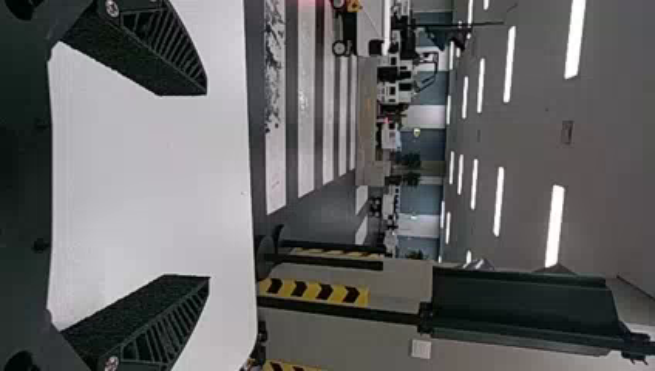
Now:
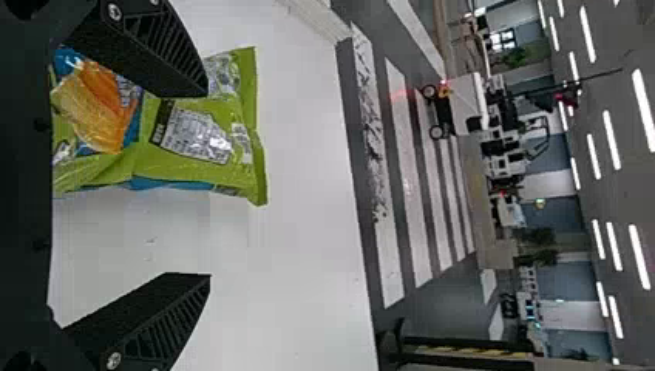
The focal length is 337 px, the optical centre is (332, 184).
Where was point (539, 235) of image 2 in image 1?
[410, 160]
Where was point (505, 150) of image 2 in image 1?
[398, 78]
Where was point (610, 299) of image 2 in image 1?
[448, 214]
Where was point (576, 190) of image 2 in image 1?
[446, 125]
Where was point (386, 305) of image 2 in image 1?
[268, 212]
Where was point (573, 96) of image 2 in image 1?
[463, 39]
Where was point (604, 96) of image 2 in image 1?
[485, 45]
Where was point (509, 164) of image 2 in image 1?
[398, 92]
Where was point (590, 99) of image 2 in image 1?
[475, 45]
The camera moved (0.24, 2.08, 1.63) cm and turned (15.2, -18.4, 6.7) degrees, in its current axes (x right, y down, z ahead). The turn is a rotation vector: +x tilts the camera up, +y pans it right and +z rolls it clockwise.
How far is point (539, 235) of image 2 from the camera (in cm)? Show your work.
In image 1: (410, 160)
Lens distortion: small
Corrected for the turn = (410, 160) rotated by (-15.2, 18.4, -6.7) degrees = (542, 236)
Disparity in x = 542 - 539 = 3 px, too small to triangulate
Depth by eye ≈ 1231.7 cm
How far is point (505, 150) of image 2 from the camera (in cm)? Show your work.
In image 1: (398, 78)
Lens distortion: small
Corrected for the turn = (398, 78) rotated by (-15.2, 18.4, -6.7) degrees = (507, 151)
Disparity in x = 507 - 505 = 2 px, too small to triangulate
Depth by eye ≈ 827.1 cm
